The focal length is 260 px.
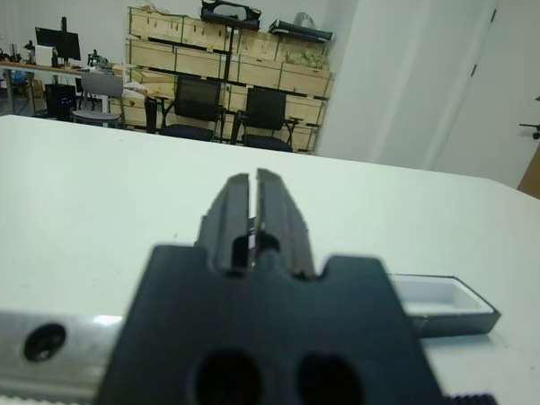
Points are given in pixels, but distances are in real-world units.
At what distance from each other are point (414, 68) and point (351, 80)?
58.9cm

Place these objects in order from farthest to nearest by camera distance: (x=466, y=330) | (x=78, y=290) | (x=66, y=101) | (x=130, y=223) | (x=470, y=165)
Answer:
(x=66, y=101)
(x=470, y=165)
(x=130, y=223)
(x=466, y=330)
(x=78, y=290)

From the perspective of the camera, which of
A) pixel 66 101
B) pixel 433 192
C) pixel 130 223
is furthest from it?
pixel 66 101

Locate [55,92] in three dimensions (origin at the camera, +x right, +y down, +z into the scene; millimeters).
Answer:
(-2510, -1297, 2894)

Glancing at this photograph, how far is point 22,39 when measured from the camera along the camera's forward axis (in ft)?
10.096

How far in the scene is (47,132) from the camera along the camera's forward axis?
1.558 feet

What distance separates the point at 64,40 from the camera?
2.703 metres

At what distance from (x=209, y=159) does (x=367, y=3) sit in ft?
9.665

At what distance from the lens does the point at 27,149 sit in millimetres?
383

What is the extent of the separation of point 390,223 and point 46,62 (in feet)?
11.434

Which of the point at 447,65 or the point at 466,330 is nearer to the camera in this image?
the point at 466,330

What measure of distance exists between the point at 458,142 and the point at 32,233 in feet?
10.631

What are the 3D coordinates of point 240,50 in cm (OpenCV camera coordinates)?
(-35.2, -179.8, 311.2)

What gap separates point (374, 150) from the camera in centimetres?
306.3

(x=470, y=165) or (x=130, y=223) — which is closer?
(x=130, y=223)

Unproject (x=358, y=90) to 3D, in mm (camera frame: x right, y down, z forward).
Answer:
(923, -1185, 2872)

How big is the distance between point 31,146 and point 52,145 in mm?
30

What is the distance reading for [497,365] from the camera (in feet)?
0.657

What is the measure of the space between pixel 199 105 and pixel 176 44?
86.8cm

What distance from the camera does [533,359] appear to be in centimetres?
21.1

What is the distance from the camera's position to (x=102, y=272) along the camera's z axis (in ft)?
0.653

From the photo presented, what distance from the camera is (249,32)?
3070 mm

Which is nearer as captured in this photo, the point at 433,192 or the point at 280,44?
the point at 433,192
